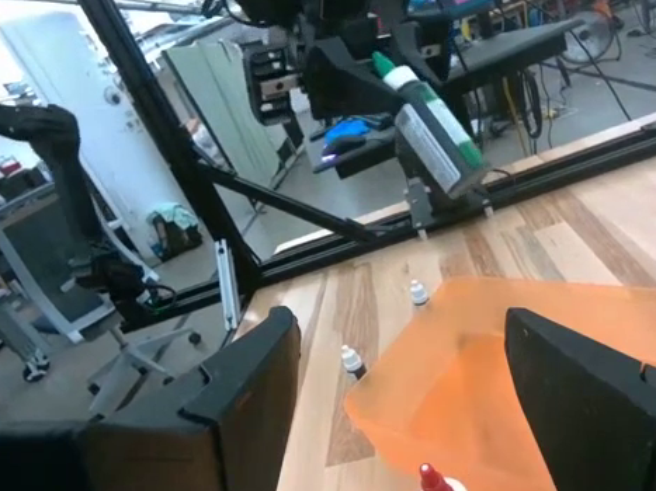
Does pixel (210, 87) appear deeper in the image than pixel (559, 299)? yes
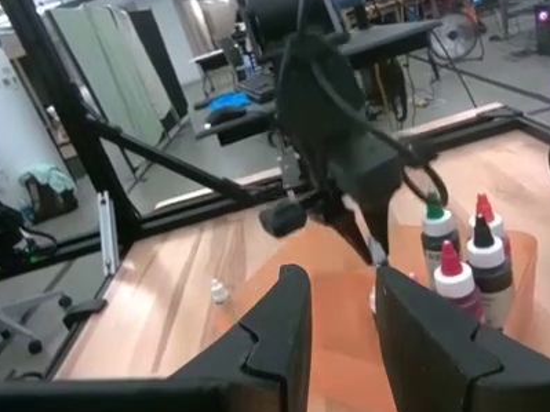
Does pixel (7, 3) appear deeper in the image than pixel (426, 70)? no
